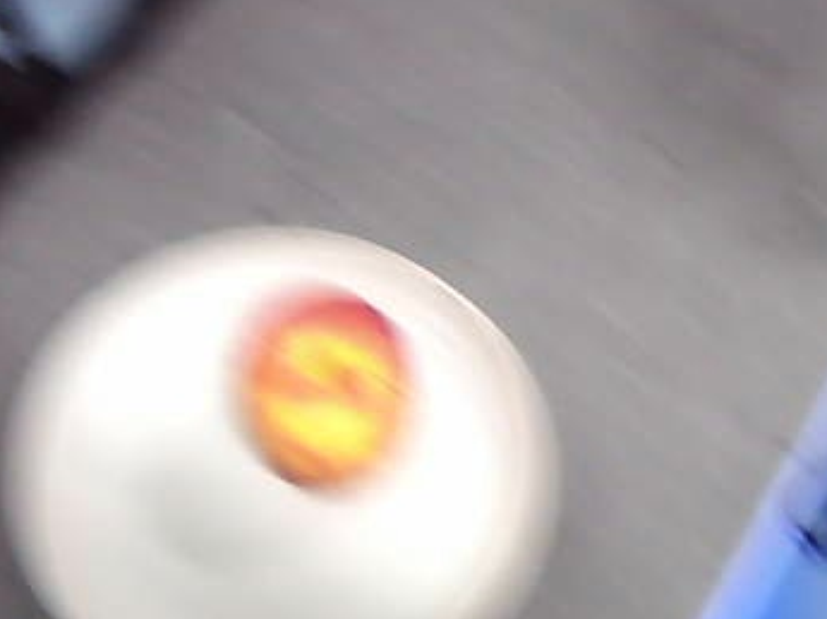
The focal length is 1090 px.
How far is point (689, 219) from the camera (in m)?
0.517
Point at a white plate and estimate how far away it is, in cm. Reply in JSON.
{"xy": [281, 476], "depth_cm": 45.4}
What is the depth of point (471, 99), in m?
0.542
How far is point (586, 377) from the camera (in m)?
0.481
